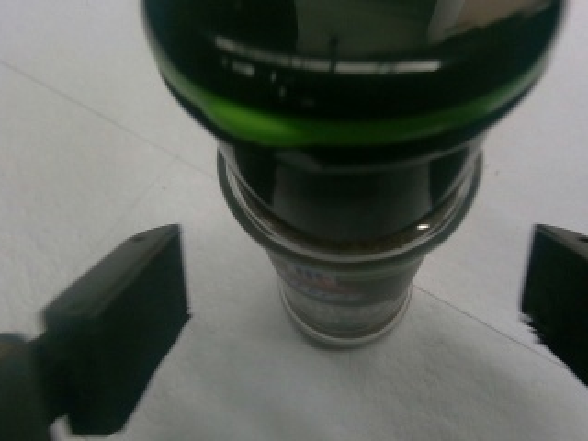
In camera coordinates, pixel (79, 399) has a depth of 63 mm.
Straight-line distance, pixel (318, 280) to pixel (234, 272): 76 mm.
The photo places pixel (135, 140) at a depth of 173 mm.
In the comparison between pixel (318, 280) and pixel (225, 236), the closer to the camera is pixel (318, 280).
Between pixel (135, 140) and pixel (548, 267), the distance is 158 mm.
